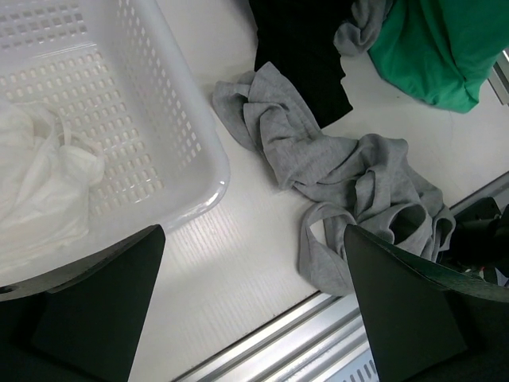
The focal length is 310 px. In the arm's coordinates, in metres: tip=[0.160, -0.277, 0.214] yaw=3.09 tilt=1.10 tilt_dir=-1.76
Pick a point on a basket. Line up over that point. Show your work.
Basket: at (103, 60)
Going straight down, the gripper lands at: (204, 246)
Gap right in the picture ~ -0.119 m
Gap up in the picture ~ 0.200 m
Picture right, in the arm's axes = (cos(yaw), sin(yaw)) = (cos(3.09), sin(3.09)) = (-0.999, 0.052)
Picture up, in the arm's axes = (-sin(yaw), cos(yaw)) = (-0.052, -0.999)
Move = gap right * picture right + gap up * picture up = -0.119 * (-0.999, 0.052) + 0.200 * (-0.052, -0.999) = (0.108, -0.206) m
Goal = tip + move = (0.160, -0.277) + (0.108, -0.206) = (0.268, -0.483) m
Distance to move = sqrt(0.108**2 + (-0.206)**2) = 0.233 m
Lined up to begin with (within 0.02 m)? 0.233 >= 0.02, so no
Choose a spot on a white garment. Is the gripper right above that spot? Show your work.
White garment: at (46, 175)
Going straight down, the gripper lands at: (204, 246)
Gap right in the picture ~ -0.141 m
Gap up in the picture ~ 0.054 m
Picture right, in the arm's axes = (cos(yaw), sin(yaw)) = (cos(3.09), sin(3.09)) = (-0.999, 0.052)
Picture up, in the arm's axes = (-sin(yaw), cos(yaw)) = (-0.052, -0.999)
Move = gap right * picture right + gap up * picture up = -0.141 * (-0.999, 0.052) + 0.054 * (-0.052, -0.999) = (0.138, -0.061) m
Goal = tip + move = (0.160, -0.277) + (0.138, -0.061) = (0.298, -0.338) m
Distance to move = sqrt(0.138**2 + (-0.061)**2) = 0.151 m
Lined up (within 0.02 m)? 0.151 >= 0.02, so no
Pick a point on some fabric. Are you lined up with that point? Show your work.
Fabric: at (355, 36)
Going straight down, the gripper lands at: (204, 246)
Gap right in the picture ~ 0.193 m
Gap up in the picture ~ 0.285 m
Picture right, in the arm's axes = (cos(yaw), sin(yaw)) = (cos(3.09), sin(3.09)) = (-0.999, 0.052)
Picture up, in the arm's axes = (-sin(yaw), cos(yaw)) = (-0.052, -0.999)
Move = gap right * picture right + gap up * picture up = 0.193 * (-0.999, 0.052) + 0.285 * (-0.052, -0.999) = (-0.208, -0.275) m
Goal = tip + move = (0.160, -0.277) + (-0.208, -0.275) = (-0.048, -0.552) m
Distance to move = sqrt((-0.208)**2 + (-0.275)**2) = 0.345 m
Lined up (within 0.02 m)? 0.345 >= 0.02, so no
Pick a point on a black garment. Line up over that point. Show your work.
Black garment: at (297, 29)
Going straight down, the gripper lands at: (204, 246)
Gap right in the picture ~ 0.099 m
Gap up in the picture ~ 0.260 m
Picture right, in the arm's axes = (cos(yaw), sin(yaw)) = (cos(3.09), sin(3.09)) = (-0.999, 0.052)
Picture up, in the arm's axes = (-sin(yaw), cos(yaw)) = (-0.052, -0.999)
Move = gap right * picture right + gap up * picture up = 0.099 * (-0.999, 0.052) + 0.260 * (-0.052, -0.999) = (-0.112, -0.255) m
Goal = tip + move = (0.160, -0.277) + (-0.112, -0.255) = (0.048, -0.532) m
Distance to move = sqrt((-0.112)**2 + (-0.255)**2) = 0.279 m
Lined up to begin with (within 0.02 m)? 0.279 >= 0.02, so no
